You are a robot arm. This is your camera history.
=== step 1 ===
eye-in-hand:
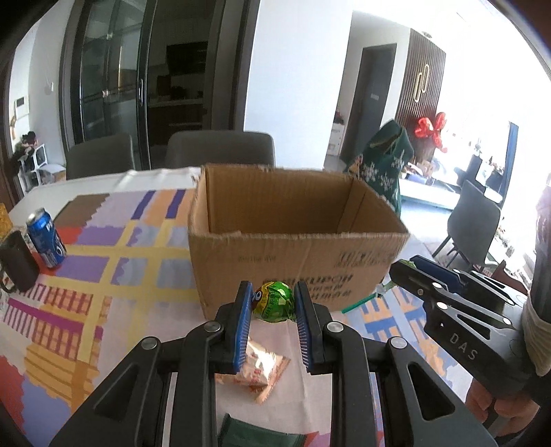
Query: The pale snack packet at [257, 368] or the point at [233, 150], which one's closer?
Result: The pale snack packet at [257, 368].
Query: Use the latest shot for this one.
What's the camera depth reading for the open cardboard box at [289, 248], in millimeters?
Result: About 178 mm.
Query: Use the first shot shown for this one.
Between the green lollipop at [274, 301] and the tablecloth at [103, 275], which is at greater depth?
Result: The tablecloth.
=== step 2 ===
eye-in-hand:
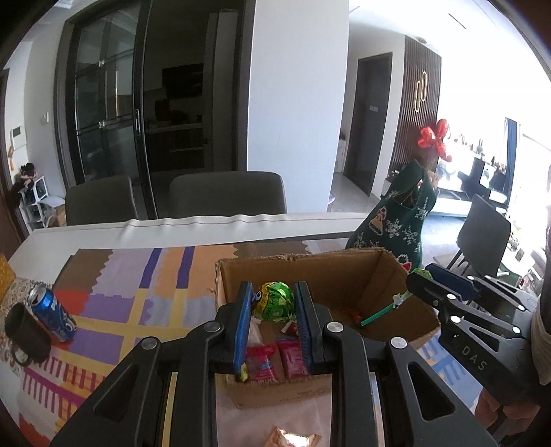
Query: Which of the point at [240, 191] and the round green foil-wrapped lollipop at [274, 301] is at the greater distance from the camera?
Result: The point at [240, 191].
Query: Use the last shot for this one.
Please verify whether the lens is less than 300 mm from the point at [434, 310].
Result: Yep.
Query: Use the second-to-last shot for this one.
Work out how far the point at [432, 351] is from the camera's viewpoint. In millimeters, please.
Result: About 227 mm.
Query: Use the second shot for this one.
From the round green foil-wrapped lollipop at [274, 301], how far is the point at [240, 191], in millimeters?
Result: About 561 mm.
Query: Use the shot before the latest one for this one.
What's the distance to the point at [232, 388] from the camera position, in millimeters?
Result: About 188 mm.
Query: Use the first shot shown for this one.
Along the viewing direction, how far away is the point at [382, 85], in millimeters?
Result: About 2194 mm.
